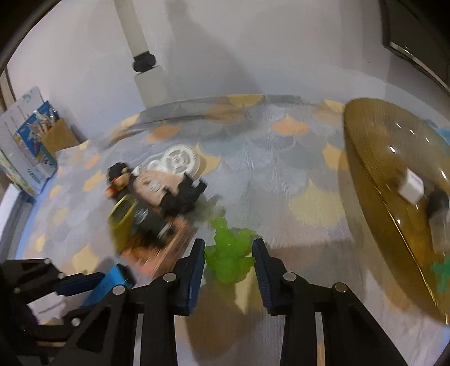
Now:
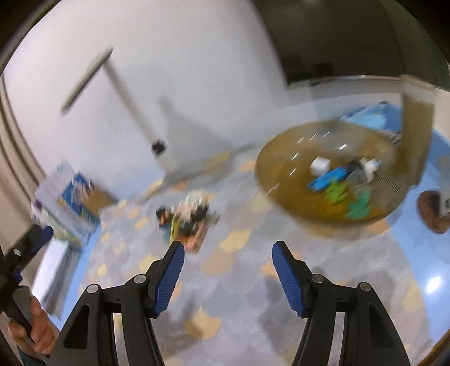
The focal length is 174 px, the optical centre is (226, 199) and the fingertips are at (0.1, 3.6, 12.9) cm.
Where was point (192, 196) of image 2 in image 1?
[177, 153]
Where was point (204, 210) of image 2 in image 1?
[196, 191]
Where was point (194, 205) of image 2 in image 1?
[176, 175]
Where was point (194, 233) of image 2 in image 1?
[163, 242]
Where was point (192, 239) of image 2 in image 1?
[157, 255]
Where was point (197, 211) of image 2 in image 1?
[180, 187]
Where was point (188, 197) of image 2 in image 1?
[170, 153]
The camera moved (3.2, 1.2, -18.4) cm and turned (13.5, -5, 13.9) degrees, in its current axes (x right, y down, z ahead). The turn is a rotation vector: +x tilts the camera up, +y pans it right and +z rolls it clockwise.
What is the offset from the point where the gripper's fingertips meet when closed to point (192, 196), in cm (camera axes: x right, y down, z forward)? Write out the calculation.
In image 1: (177, 153)
Lens distortion: too large to triangulate
Estimated depth ≈ 38.2 cm
Right of the camera = (x - centre x) * depth / focal length = (192 - 226) * 38.2 / 174 = -7.5 cm
Down from the camera = (y - centre y) * depth / focal length = (196 - 199) * 38.2 / 174 = -0.7 cm
Offset = (right, down, depth) - fingertips = (-7.5, -0.7, 38.2) - (0.1, 3.6, 12.9) = (-7.6, -4.3, 25.3) cm
Between the fingers? no
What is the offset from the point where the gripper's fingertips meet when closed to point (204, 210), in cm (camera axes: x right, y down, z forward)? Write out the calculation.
In image 1: (196, 191)
Lens distortion: small
Without the rotation = (196, 191) rotated by (-13.5, 5, -13.9) degrees = (215, 238)
Shift in y = 238 - 210 = 28 px
Pixels from centre = 238 - 199 = 39 px
Depth = (focal length * move down - pixels from centre * move ahead) / shift = (174 * 1.2 - 39 * (-18.4)) / 28 = (208.8 - (-717.6)) / 28 = 926.4 / 28 = 33.1 cm
Right of the camera = (x - centre x) * depth / focal length = (204 - 226) * 33.1 / 174 = -4.2 cm
Down from the camera = (y - centre y) * depth / focal length = (210 - 199) * 33.1 / 174 = 2.1 cm
Offset = (right, down, depth) - fingertips = (-4.2, 2.1, 33.1) - (0.1, 3.6, 12.9) = (-4.3, -1.5, 20.2) cm
Between the fingers? no
